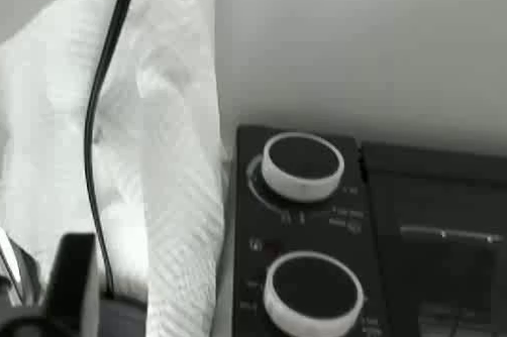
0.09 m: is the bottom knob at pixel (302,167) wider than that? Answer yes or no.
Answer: no
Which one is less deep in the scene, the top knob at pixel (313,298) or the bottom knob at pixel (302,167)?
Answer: The top knob sits closer.
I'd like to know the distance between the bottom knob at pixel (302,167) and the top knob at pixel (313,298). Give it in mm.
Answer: Looks like 87 mm.
